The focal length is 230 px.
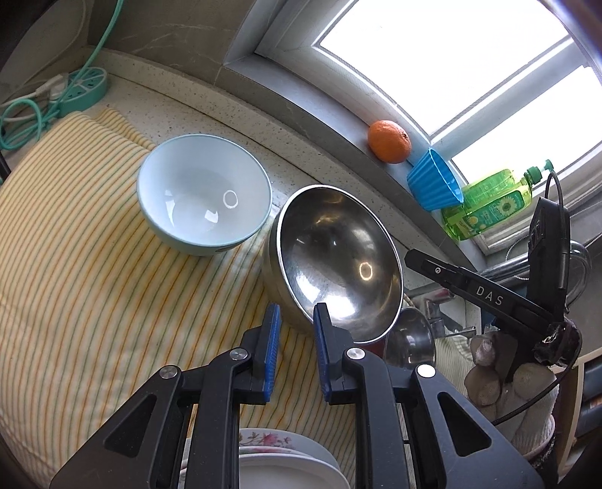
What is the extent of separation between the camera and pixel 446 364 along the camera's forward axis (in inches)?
12.95

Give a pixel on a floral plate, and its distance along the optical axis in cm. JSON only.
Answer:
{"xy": [271, 442], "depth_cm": 13.8}

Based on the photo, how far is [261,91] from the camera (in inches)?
10.53

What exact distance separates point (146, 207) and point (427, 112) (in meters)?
0.48

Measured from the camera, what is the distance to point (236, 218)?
19.0cm

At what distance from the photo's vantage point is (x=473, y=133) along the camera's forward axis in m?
0.31

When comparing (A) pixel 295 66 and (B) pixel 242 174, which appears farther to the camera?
(A) pixel 295 66

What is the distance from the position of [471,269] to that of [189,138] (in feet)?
1.99

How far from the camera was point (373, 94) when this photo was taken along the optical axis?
0.32m

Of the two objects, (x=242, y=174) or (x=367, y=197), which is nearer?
(x=242, y=174)

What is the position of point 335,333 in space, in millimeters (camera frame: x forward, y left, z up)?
(94, -16, -36)

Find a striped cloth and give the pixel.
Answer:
[75,263]

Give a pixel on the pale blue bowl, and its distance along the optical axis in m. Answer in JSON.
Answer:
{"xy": [205, 194], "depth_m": 0.191}

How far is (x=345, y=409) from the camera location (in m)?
0.20

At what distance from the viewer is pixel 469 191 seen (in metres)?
0.35

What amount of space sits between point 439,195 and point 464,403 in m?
0.35

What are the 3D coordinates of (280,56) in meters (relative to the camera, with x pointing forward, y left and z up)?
(0.297, 0.028, 0.333)

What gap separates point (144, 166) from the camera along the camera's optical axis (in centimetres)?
13.6

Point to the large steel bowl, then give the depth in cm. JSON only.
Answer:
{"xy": [335, 260], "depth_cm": 22.8}

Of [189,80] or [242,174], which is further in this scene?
[189,80]

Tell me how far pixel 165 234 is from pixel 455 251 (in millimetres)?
519
